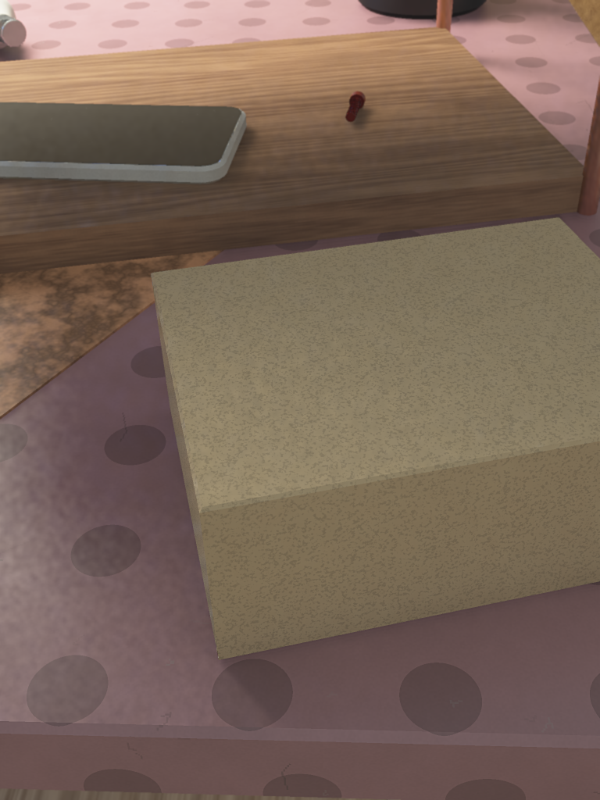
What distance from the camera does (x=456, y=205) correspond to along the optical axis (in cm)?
39.4

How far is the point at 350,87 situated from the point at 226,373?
0.303m

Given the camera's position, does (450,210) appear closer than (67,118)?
Yes

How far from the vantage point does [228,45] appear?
54.6 cm

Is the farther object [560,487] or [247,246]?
[247,246]

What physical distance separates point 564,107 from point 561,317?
301mm

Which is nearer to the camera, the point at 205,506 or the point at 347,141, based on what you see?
the point at 205,506

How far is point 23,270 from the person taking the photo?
37.7 cm

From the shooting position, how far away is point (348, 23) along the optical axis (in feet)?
2.082

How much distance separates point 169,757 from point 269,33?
52.1 centimetres

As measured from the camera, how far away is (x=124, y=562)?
253 millimetres

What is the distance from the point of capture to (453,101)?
18.37 inches

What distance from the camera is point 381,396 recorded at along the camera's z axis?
0.223 metres

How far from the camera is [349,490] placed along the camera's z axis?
0.201 meters

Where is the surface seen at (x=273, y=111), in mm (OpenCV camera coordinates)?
(-14, -145, 463)

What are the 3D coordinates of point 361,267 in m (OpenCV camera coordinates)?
(0.018, -0.039, 0.271)

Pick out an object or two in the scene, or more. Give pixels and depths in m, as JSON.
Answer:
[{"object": "bolt", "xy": [355, 105], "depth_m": 0.450}]

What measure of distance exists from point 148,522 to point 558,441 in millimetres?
119
